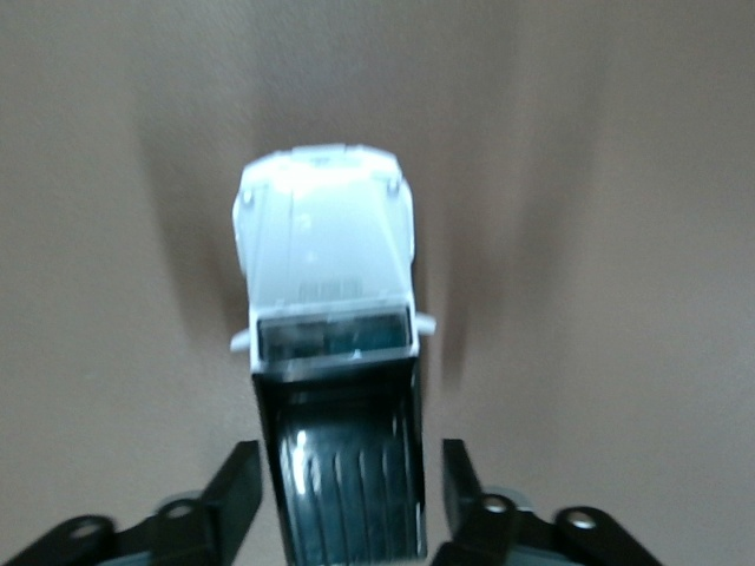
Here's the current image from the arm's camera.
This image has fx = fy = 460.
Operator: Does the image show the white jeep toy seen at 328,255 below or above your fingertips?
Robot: The white jeep toy seen at 328,255 appears above the fingertips in the image.
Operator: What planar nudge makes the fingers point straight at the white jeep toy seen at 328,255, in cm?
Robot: Go 0.4 centimetres to the left and 7.4 centimetres up.
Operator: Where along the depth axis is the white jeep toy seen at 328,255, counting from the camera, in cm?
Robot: Approximately 12.9 centimetres.
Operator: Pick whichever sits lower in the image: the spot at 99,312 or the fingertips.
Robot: The fingertips are lower in the image.
